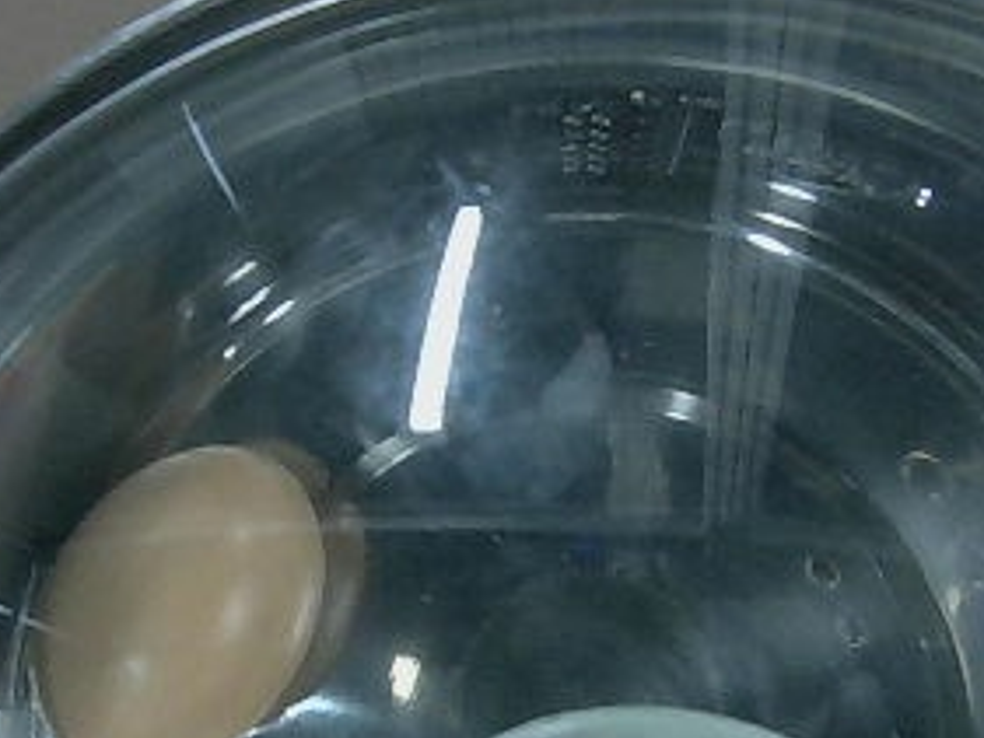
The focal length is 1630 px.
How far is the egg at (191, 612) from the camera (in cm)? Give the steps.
Physical span ≈ 4.5 cm
Opposite edges: (40, 612), (323, 612)
Span in pixels = 323 - 40 = 283 px
Depth = focal length · physical span / span in pixels = 1630 · 4.5 / 283 = 25.9 cm
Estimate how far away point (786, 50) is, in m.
0.210
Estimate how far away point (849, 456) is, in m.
0.281
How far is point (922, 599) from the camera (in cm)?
28.5
